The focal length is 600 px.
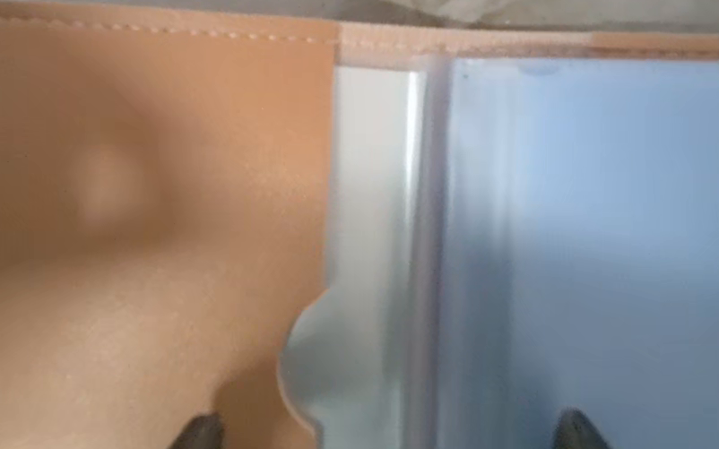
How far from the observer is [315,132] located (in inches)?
3.81

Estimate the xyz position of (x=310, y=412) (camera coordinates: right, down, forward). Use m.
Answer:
(-0.008, 0.027, 0.106)

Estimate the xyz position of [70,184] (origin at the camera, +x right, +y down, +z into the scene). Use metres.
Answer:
(-0.048, -0.007, 0.103)

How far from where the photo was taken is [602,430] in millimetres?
98

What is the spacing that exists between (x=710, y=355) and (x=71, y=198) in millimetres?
104

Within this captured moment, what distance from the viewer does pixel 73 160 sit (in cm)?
10.3

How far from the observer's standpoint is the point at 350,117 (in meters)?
0.097

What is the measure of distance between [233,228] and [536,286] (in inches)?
1.93

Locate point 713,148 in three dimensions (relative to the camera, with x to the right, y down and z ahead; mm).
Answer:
(54, -11, 89)

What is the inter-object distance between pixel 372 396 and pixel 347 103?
4.4cm

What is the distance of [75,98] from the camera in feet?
0.330

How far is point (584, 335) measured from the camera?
0.096 m

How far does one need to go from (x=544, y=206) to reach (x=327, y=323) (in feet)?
0.128

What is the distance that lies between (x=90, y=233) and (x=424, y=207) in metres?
0.055

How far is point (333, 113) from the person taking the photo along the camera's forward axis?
96 mm

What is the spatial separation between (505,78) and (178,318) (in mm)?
64

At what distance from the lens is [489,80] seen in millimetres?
93

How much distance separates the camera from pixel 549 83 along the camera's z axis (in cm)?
9.2
